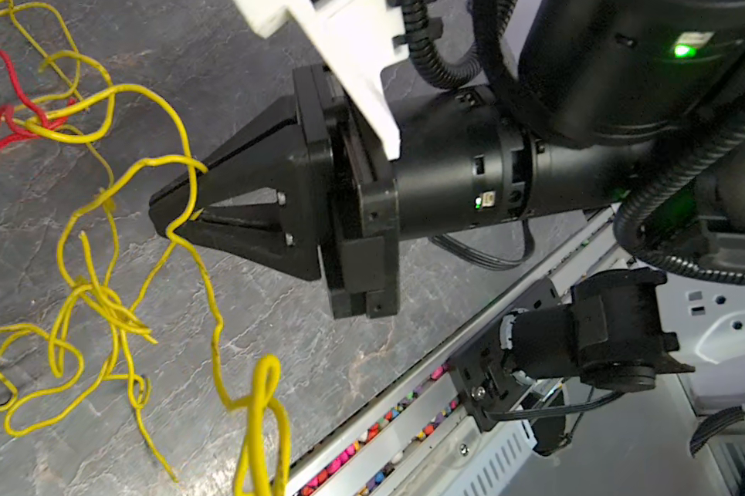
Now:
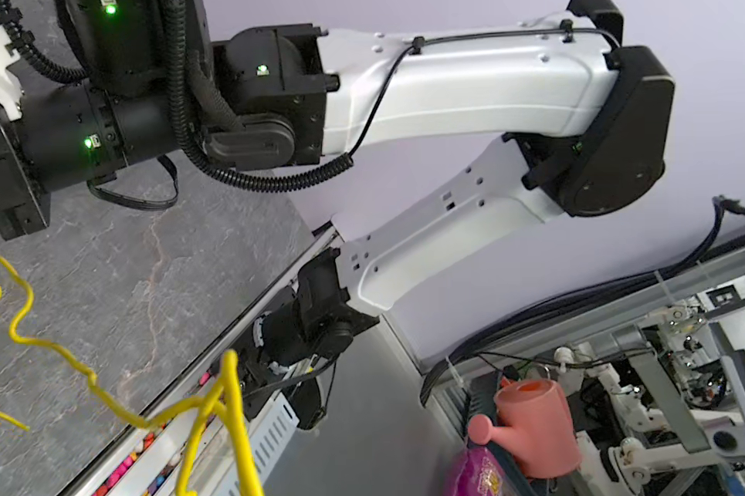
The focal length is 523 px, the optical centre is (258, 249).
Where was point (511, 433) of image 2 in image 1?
out of view
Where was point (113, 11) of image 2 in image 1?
moved
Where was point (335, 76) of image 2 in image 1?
moved
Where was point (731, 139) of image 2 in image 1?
out of view
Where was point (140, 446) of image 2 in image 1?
[364, 435]
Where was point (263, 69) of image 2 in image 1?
moved
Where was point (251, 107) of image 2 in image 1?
moved
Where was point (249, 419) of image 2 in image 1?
[483, 431]
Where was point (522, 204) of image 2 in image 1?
out of view
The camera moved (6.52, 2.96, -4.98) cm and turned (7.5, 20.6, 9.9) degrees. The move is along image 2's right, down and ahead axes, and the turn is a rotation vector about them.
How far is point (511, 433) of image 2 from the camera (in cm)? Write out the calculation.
In image 1: out of view, so can't triangulate
Depth by eye: about 81.9 cm
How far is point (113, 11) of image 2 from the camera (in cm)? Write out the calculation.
In image 1: it moved, so can't triangulate
Depth by eye: about 25.8 cm
